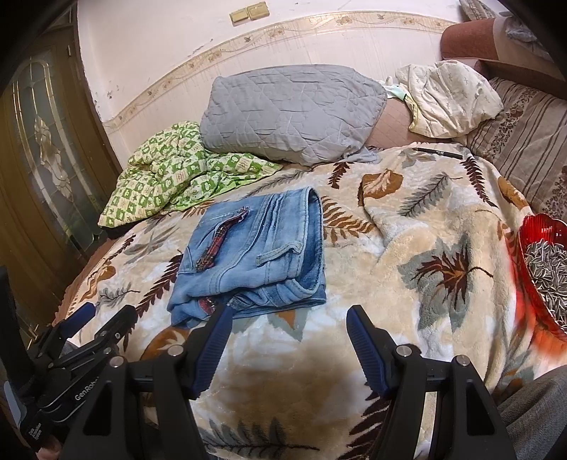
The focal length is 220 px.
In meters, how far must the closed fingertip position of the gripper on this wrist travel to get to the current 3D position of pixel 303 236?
0.114

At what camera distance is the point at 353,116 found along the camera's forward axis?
0.497 metres

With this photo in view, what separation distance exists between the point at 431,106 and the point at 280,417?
81.8 cm

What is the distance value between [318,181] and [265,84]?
40.6 cm

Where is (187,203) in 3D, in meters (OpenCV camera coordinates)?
(-0.293, -0.134, 0.584)

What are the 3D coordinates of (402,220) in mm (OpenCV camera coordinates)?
(160, -41, 270)

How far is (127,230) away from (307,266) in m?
0.720

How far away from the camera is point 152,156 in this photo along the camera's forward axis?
26.31 inches

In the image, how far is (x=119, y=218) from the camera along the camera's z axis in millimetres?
601

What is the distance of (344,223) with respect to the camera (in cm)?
34.6

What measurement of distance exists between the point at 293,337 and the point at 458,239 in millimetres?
266

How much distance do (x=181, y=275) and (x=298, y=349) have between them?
0.590 ft

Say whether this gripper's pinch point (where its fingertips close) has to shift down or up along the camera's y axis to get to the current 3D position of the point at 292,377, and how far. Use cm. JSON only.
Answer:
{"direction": "down", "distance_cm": 8.7}

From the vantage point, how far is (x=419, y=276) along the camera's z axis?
21.3cm

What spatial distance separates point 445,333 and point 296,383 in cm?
15.0

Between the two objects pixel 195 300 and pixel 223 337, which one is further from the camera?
pixel 195 300

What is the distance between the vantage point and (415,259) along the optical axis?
23.3cm

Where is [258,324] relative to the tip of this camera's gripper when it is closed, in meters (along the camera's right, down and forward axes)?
(-0.033, 0.050, 0.110)

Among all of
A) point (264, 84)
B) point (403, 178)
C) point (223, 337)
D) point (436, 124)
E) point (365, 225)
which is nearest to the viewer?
point (223, 337)

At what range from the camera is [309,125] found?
499 millimetres

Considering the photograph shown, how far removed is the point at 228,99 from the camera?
604mm

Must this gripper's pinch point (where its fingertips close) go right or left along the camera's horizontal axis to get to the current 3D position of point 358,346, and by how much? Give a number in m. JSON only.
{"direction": "right", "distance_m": 0.034}

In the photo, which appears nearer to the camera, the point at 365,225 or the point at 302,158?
the point at 365,225

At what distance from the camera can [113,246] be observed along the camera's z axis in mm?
582

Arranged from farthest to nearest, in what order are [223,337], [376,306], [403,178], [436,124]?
[436,124] → [403,178] → [376,306] → [223,337]

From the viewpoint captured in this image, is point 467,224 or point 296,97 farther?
point 296,97

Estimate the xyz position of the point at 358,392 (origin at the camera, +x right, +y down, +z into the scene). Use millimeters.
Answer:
(63, 127, 155)
